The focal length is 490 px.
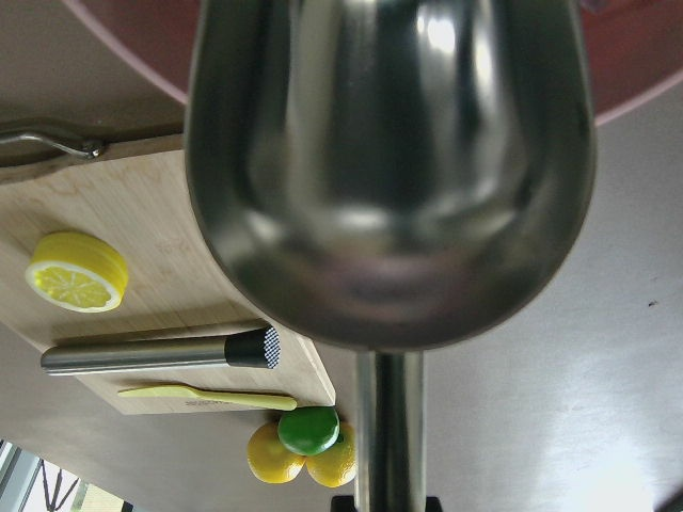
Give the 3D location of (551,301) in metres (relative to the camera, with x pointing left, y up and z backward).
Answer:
(-0.158, -0.036, -0.375)

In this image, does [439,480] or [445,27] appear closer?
[445,27]

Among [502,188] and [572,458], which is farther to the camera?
[572,458]

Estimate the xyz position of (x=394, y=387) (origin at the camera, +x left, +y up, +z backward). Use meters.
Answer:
(-0.011, -0.028, -0.105)

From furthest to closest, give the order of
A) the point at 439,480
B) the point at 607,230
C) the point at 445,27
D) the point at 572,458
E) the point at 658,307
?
1. the point at 439,480
2. the point at 572,458
3. the point at 658,307
4. the point at 607,230
5. the point at 445,27

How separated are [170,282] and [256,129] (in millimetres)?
275

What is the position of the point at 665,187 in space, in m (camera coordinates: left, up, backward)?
(-0.186, 0.039, -0.284)

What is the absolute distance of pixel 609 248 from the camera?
0.326m

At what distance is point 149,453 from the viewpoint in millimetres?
687

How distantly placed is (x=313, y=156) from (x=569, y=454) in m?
0.665

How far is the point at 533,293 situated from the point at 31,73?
259mm

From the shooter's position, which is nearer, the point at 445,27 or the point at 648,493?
the point at 445,27

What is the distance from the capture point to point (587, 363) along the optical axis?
1.456ft

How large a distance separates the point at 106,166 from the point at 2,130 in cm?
6.5

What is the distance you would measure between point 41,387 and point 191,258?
33.8 centimetres

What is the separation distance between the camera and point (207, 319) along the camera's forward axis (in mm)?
382

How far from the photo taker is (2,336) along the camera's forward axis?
1.470 feet

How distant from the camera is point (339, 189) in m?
0.093

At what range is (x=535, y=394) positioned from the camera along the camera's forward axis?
49.8 cm

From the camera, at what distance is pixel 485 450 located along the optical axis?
62.6cm

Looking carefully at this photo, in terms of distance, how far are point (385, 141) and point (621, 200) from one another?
0.256m

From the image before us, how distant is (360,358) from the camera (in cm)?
10.9

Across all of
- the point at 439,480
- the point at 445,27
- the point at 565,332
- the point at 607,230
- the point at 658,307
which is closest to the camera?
the point at 445,27
